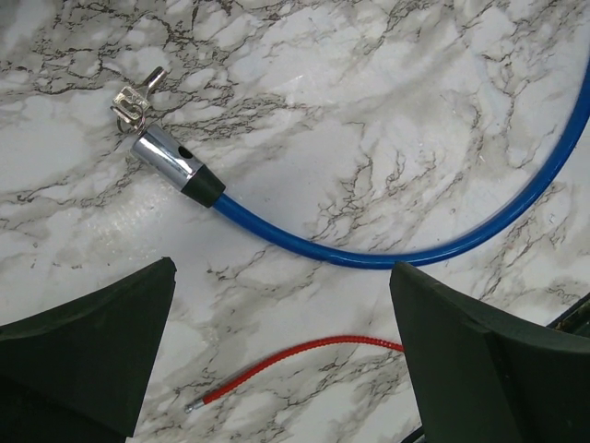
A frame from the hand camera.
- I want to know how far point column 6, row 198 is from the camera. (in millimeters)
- Around 227 mm.
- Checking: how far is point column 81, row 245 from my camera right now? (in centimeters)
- Roughly 24.0 cm.
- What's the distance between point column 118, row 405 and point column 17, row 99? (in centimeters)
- 21.5 cm or so.
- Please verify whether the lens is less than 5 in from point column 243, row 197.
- No
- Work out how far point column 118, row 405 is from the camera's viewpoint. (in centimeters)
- 10.4 cm from the camera.
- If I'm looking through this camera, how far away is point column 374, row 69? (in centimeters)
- Depth: 27.2 cm.
